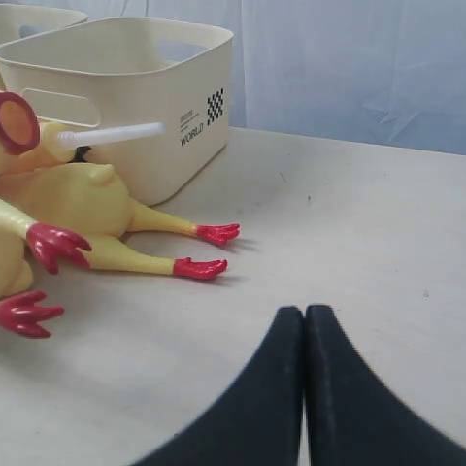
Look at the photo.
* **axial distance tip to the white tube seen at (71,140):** 320 mm
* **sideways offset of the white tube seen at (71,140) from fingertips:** Left: 200 mm
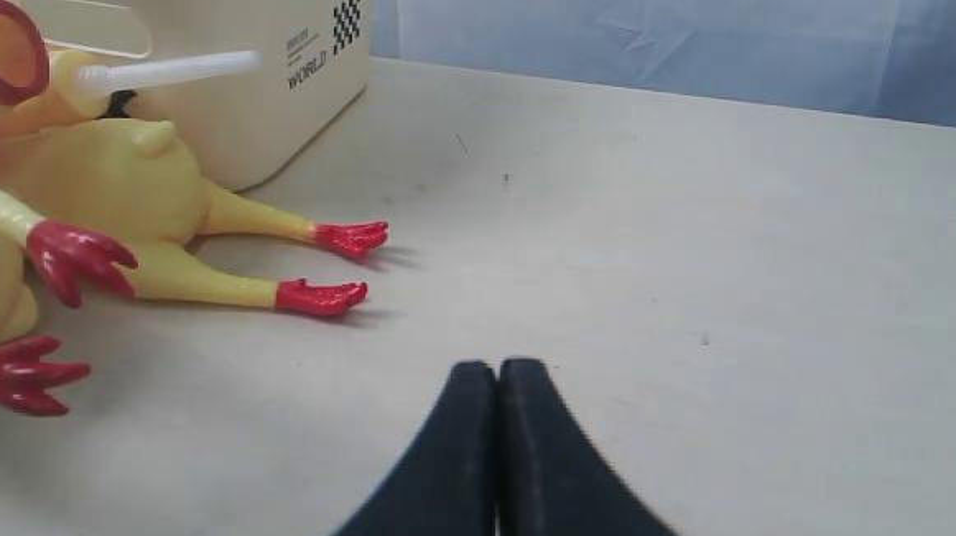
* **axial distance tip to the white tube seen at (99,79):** 320 mm
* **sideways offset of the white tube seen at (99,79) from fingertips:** Left: 202 mm
